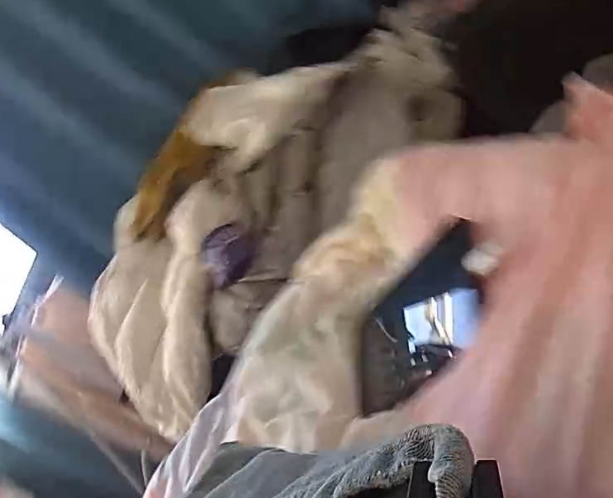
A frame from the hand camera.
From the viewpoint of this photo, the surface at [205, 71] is 1.225 m away.
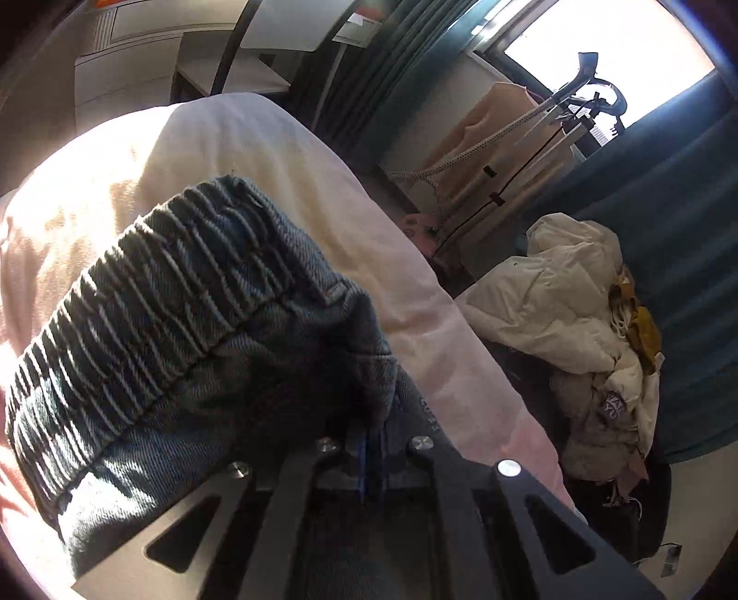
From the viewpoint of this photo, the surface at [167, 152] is 0.144 m away.
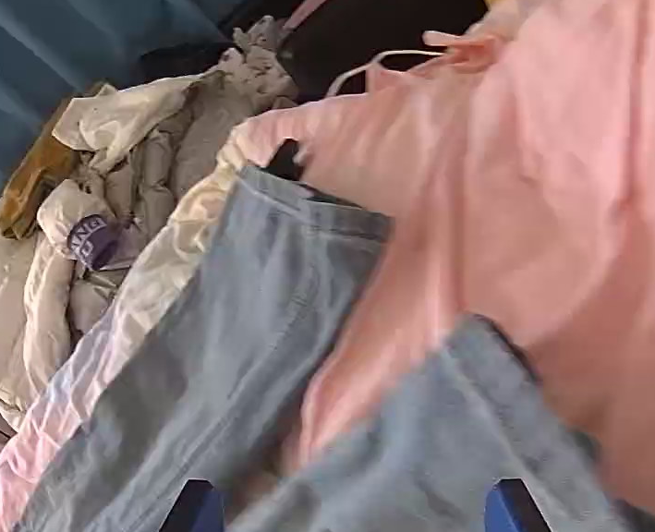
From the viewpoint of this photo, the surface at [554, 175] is 0.297 m away.
